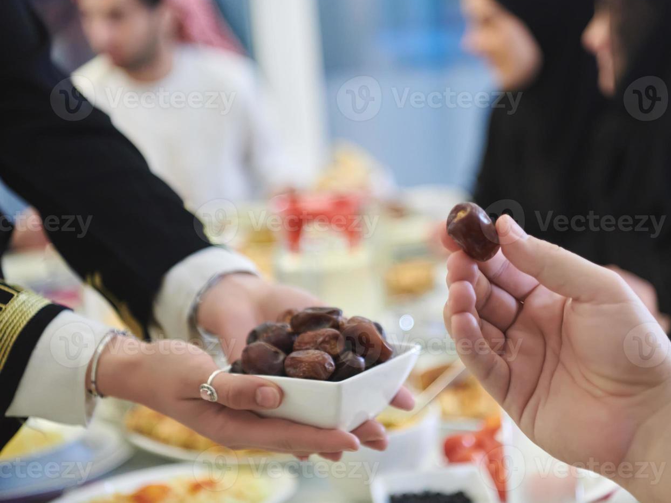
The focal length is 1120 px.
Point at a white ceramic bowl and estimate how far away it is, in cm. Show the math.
Location: (344, 393)
Edge pixels: (261, 416), (409, 373)
Size in pixels = √((409 - 261)² + (416 - 373)²) = 154 px
Physical size ≈ 10.6 cm
Distance = focal length × physical size / size in pixels = 1120 × 10.6 / 154 = 77.1 cm
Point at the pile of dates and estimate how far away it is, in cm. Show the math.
Location: (314, 346)
Edge pixels: (242, 351), (385, 342)
Size in pixels = √((385 - 242)² + (351 - 342)²) = 143 px
Physical size ≈ 10.0 cm
Distance = focal length × physical size / size in pixels = 1120 × 10.0 / 143 = 78.3 cm
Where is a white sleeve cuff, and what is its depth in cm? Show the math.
Location: (59, 372)
Edge pixels: (42, 418), (81, 316)
Size in pixels = √((81 - 42)² + (418 - 316)²) = 109 px
Physical size ≈ 8.0 cm
Distance = focal length × physical size / size in pixels = 1120 × 8.0 / 109 = 82.2 cm
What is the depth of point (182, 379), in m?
0.789
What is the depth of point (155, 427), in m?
1.042
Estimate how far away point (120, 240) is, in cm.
95.5
